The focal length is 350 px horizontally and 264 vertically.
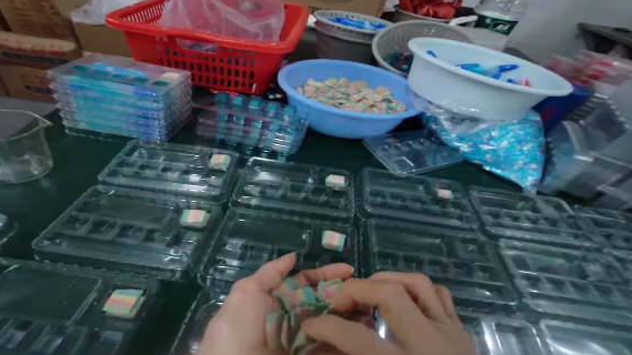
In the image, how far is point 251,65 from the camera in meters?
0.624

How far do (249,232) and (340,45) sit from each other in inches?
28.95

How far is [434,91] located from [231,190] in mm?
370

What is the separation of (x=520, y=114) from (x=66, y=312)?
65.8cm

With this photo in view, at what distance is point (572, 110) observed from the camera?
27.43 inches

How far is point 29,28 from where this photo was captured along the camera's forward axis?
3.956 ft

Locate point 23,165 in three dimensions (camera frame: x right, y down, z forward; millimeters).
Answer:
(-369, -21, 432)

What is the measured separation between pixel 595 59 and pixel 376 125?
0.776 meters

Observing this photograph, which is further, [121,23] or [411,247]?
[121,23]

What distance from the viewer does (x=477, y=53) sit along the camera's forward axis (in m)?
0.629

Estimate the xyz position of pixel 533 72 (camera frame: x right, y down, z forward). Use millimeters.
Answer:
(403, -262, 633)

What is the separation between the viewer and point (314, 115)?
0.561m

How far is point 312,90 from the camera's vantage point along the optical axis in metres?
0.668

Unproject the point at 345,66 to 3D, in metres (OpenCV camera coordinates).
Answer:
(0.056, -0.283, 0.638)

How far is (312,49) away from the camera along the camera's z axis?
2.906ft

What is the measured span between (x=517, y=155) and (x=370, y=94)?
0.289m

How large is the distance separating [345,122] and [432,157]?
0.654ft

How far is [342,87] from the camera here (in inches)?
27.69

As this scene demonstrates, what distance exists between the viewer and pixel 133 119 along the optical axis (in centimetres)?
46.5
